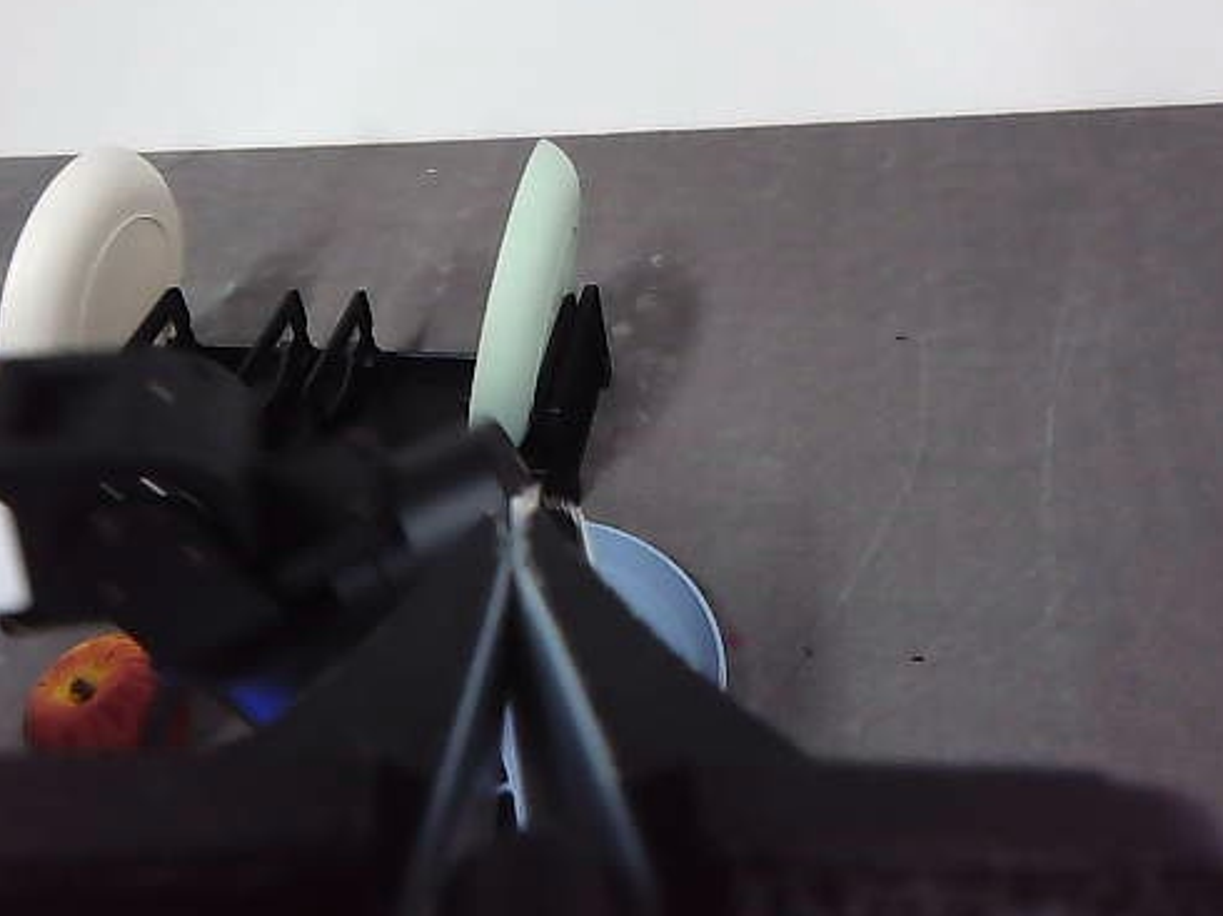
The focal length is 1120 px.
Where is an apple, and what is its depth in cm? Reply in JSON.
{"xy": [93, 702], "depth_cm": 54.2}
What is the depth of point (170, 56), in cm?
102.4
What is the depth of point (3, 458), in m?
0.284
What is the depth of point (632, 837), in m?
0.071
